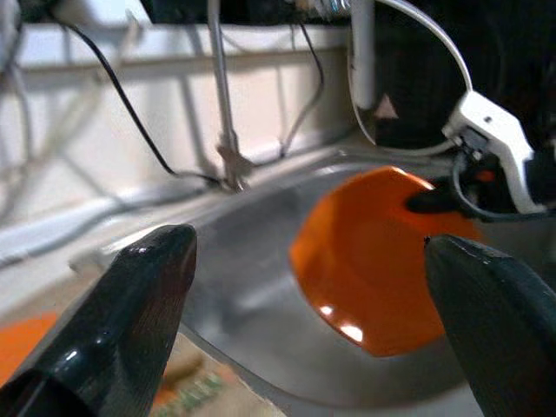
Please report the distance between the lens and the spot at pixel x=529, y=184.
Close to 258 millimeters.
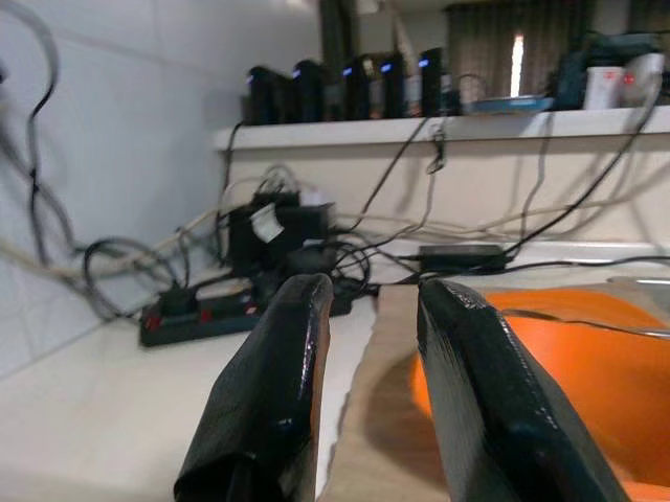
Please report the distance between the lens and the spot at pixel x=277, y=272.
Close to 557 millimeters.
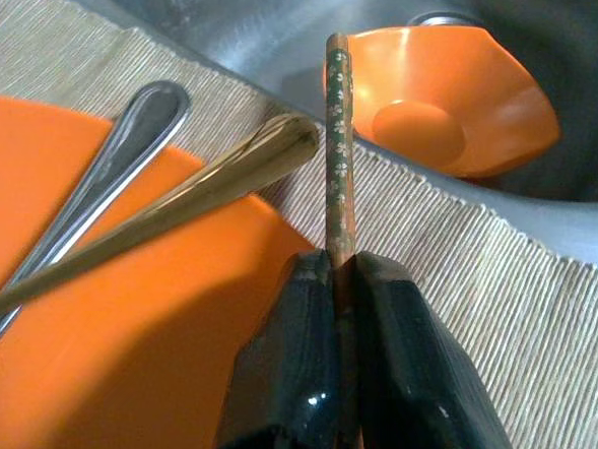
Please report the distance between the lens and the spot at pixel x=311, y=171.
Close to 140 millimeters.
